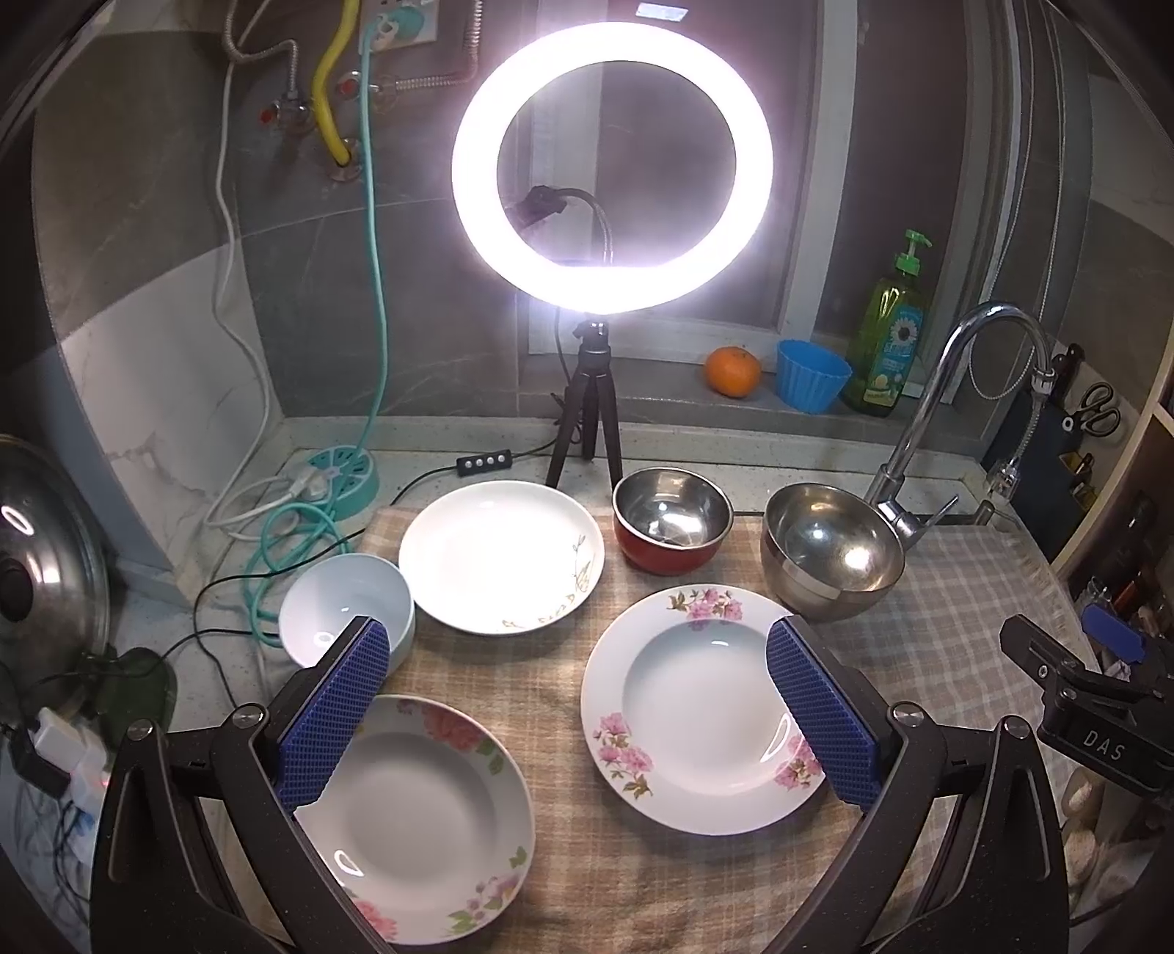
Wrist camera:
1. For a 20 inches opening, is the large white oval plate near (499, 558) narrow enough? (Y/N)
Y
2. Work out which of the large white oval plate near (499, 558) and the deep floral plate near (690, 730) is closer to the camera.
the deep floral plate
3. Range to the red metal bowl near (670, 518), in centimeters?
43.8 centimeters
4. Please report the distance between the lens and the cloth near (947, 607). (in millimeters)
369 millimeters
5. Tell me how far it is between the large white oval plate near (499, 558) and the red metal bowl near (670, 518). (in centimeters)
17.0 centimeters
